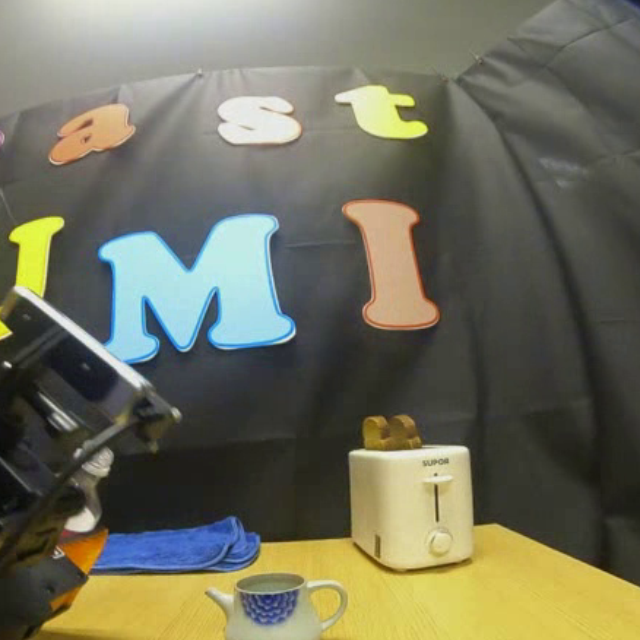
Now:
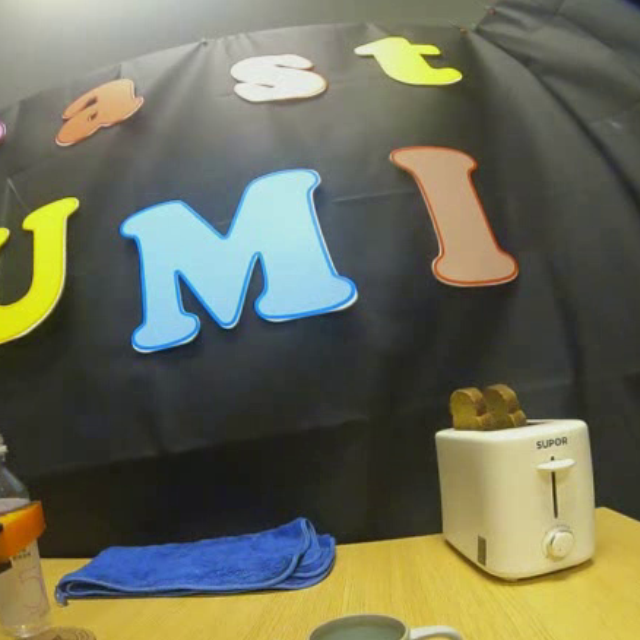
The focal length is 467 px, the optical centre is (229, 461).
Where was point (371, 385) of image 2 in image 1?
[299, 408]
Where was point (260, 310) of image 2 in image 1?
[212, 338]
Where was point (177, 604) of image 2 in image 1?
[124, 580]
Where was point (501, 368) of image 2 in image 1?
[414, 401]
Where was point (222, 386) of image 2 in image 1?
[171, 401]
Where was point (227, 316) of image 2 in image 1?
[183, 340]
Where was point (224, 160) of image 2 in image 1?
[198, 197]
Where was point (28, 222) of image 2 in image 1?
[15, 235]
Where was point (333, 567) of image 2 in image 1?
[257, 557]
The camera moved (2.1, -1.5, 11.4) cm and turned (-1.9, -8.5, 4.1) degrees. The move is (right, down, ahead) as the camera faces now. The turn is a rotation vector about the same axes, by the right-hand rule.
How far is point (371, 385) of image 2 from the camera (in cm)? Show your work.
Same point in image 1: (299, 408)
Lens distortion: too large to triangulate
Depth ≈ 61.9 cm
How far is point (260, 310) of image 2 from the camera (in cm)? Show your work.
Same point in image 1: (212, 338)
Lens distortion: too large to triangulate
Depth ≈ 64.7 cm
